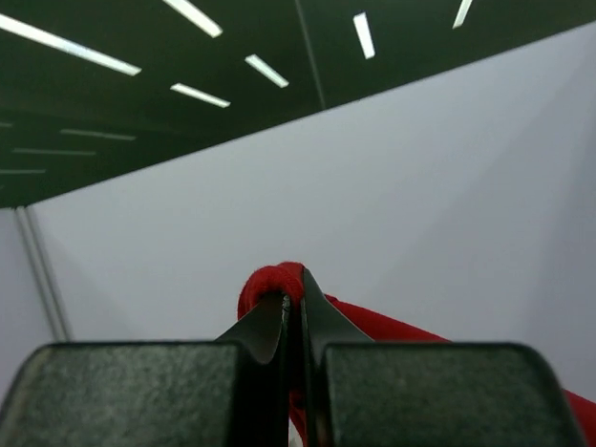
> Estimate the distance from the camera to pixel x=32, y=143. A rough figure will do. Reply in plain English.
The camera sees pixel x=32, y=143 at a depth of 2.3 m.
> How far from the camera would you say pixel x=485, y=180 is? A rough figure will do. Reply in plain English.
Pixel x=485, y=180 is at a depth of 0.6 m.
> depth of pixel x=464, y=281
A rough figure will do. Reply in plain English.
The image puts pixel x=464, y=281 at a depth of 0.6 m.
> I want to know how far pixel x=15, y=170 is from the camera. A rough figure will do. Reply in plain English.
By my estimate, pixel x=15, y=170 is 2.5 m from the camera.
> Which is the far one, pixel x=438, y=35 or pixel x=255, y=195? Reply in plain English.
Comparing pixel x=255, y=195 and pixel x=438, y=35, the more distant object is pixel x=438, y=35.
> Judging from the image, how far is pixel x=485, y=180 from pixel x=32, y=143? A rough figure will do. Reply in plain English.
The segment joining pixel x=485, y=180 and pixel x=32, y=143 has a length of 2.7 m.
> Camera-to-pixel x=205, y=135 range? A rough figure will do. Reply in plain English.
The distance between the lens and pixel x=205, y=135 is 3.1 m.
